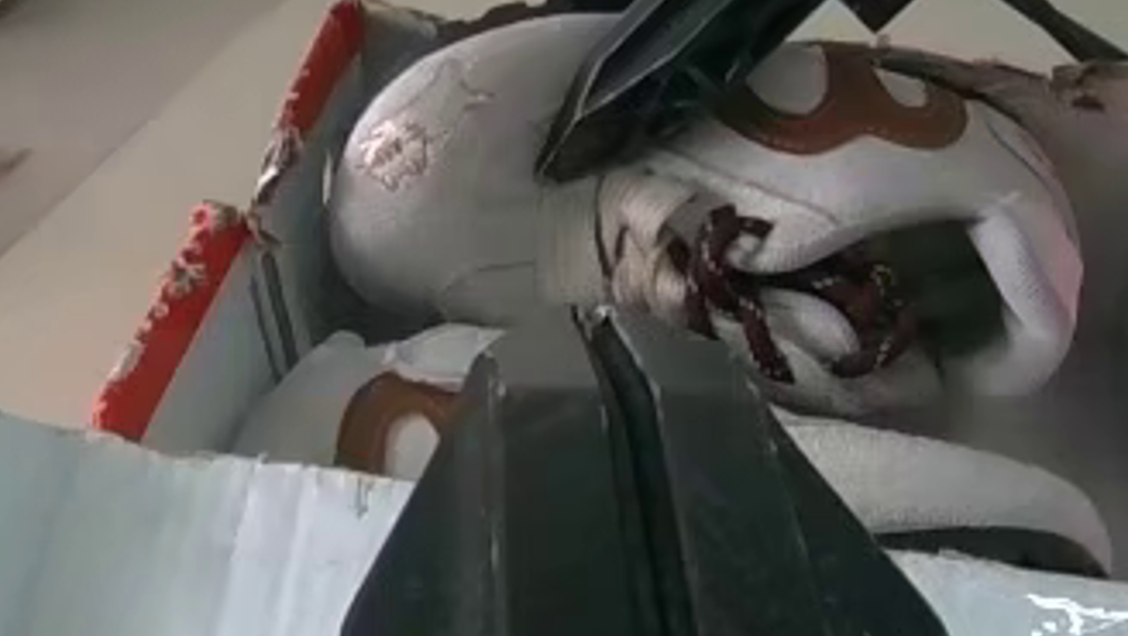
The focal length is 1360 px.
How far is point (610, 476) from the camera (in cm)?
7.1
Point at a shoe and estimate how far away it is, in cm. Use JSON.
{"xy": [864, 232], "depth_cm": 25.9}
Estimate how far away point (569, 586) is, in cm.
6.4
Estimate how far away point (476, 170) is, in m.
0.270
